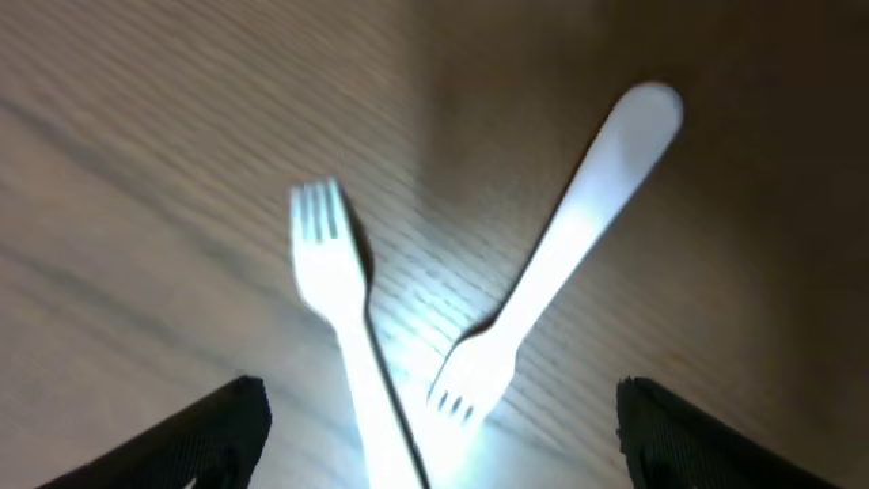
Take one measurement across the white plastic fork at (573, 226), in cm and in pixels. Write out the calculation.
Real size ≈ 15.3 cm
Endpoints: (446, 419), (666, 87)
Size in pixels = √((666 − 446)² + (419 − 87)²) = 398 px
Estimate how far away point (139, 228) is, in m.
0.195
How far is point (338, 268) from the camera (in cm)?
17.2
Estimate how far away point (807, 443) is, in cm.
16.8
